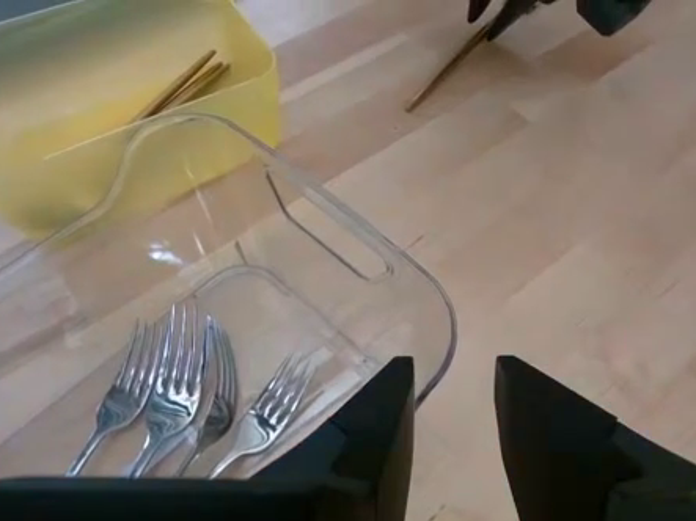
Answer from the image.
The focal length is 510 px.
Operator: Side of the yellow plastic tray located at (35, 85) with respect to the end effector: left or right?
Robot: left
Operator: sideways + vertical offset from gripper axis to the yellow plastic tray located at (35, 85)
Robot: left by 26.5 centimetres, then up by 6.8 centimetres
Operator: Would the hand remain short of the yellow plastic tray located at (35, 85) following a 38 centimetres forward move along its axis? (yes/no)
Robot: no
